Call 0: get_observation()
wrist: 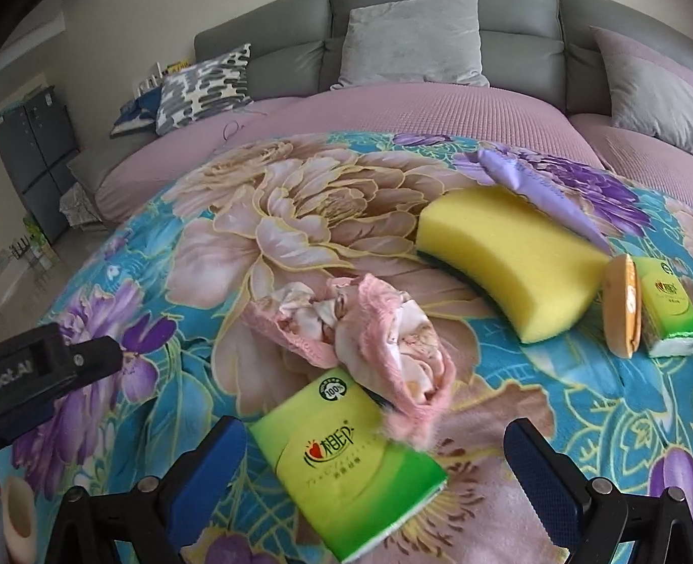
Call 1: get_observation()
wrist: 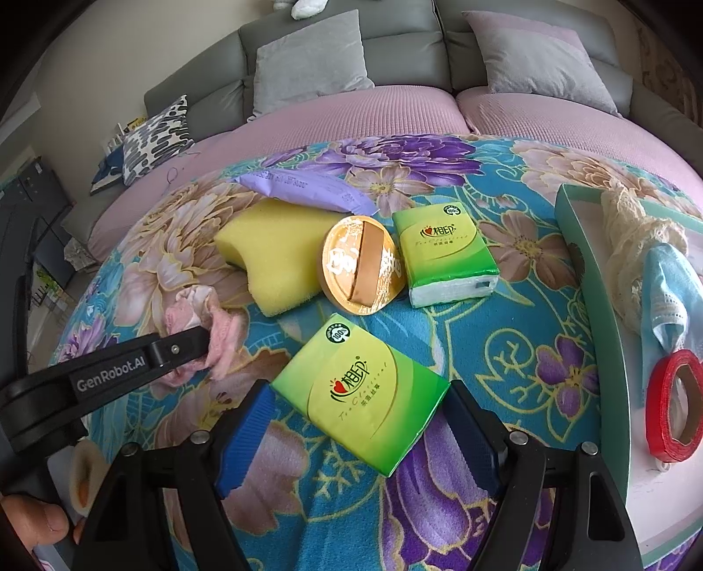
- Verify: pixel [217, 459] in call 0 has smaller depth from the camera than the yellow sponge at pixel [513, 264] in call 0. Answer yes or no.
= Yes.
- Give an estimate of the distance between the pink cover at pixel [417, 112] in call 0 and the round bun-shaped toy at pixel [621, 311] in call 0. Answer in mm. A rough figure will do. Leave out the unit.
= 448
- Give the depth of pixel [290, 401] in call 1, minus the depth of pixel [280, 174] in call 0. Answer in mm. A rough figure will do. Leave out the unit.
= -204
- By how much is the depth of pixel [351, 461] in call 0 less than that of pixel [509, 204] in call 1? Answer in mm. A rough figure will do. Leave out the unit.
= 85
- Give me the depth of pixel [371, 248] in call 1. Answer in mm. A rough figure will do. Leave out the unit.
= 134
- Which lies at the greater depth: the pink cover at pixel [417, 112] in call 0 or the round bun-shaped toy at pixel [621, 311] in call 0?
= pink cover
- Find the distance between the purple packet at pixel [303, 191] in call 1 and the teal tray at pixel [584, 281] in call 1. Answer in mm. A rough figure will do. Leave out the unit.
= 179
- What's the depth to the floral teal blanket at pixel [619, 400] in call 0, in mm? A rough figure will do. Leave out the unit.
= 95
